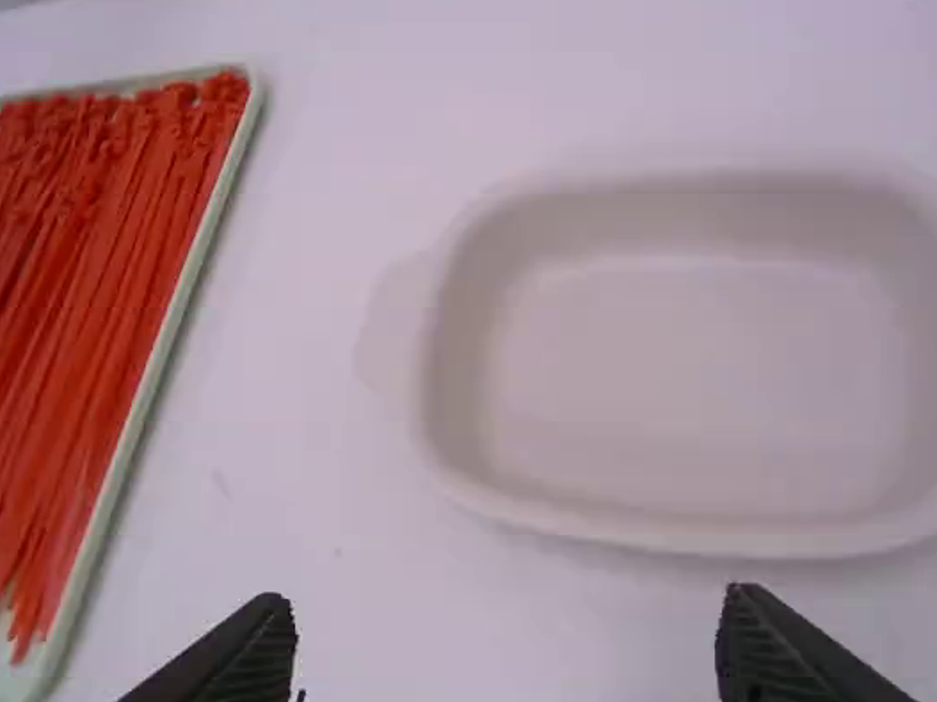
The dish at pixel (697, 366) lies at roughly 273 millimeters from the camera.
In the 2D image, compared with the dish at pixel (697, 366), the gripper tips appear lower.
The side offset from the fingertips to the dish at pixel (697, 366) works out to 74 millimeters right.
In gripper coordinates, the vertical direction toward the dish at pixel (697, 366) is down.
